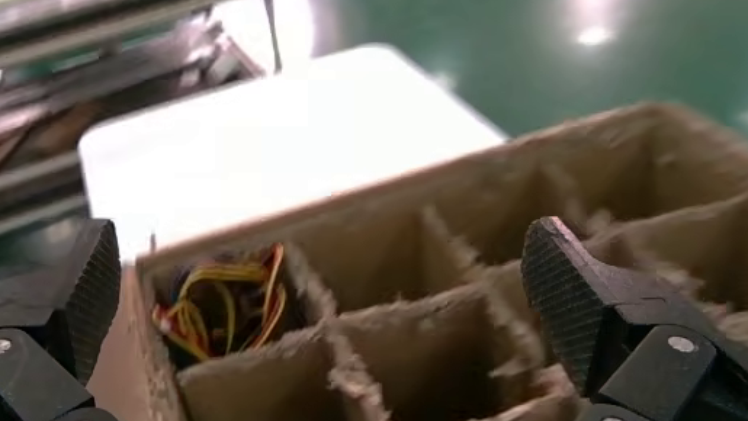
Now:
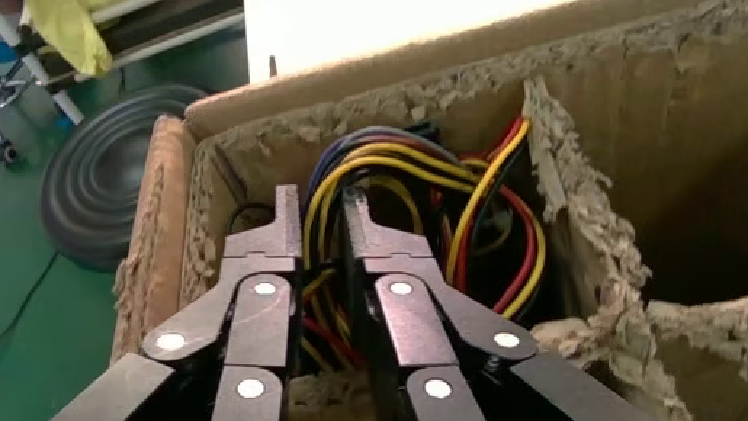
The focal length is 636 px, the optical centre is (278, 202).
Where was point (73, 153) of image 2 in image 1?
out of view
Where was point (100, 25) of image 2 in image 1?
out of view
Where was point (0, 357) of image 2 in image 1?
out of view
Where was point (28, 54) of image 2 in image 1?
out of view
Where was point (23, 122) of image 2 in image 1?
out of view
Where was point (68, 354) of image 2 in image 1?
out of view
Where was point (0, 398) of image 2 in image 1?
out of view
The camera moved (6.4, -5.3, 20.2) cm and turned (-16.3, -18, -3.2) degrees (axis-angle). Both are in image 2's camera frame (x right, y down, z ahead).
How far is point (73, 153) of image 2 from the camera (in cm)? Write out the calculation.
Match in image 1: out of view, so can't triangulate
Depth ≈ 97.5 cm
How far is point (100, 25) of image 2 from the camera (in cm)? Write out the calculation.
Match in image 1: out of view, so can't triangulate
Depth ≈ 137.7 cm
